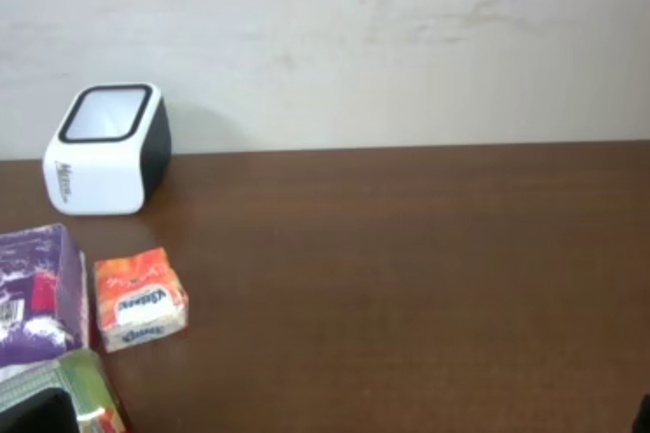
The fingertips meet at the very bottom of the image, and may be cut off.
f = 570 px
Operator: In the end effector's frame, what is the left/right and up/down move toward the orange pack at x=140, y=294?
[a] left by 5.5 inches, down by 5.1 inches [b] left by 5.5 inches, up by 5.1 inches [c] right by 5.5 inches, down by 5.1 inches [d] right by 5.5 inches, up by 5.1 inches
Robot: a
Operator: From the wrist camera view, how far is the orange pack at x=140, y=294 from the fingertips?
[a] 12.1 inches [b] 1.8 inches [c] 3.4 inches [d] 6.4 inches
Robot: a
